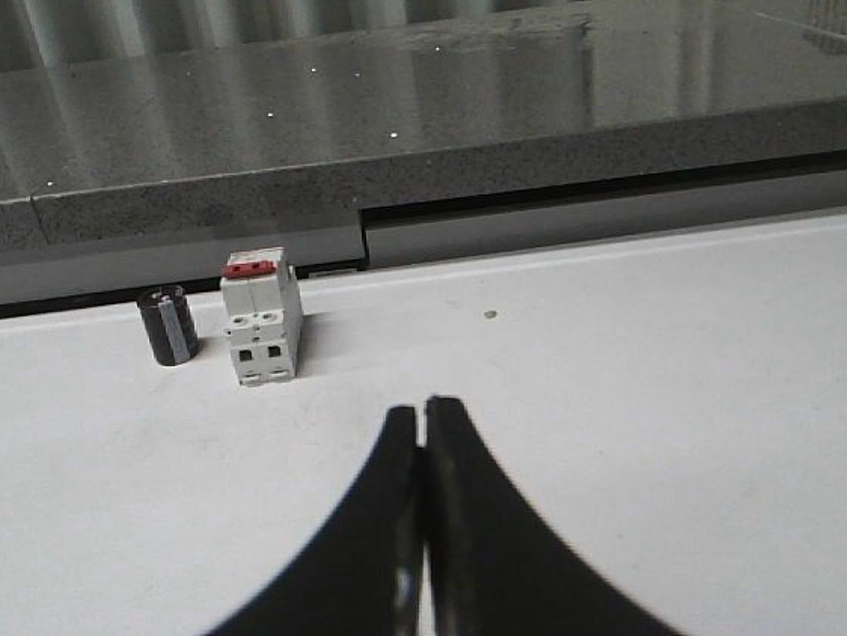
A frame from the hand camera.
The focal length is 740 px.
Input: How much farther forward along the gripper's axis is the black cylinder than the fingertips? A rough figure will do.
Output: 13 inches in the pointing direction.
Input: Say whether the arm needs to shift left or right to align with the black cylinder.
Output: Left!
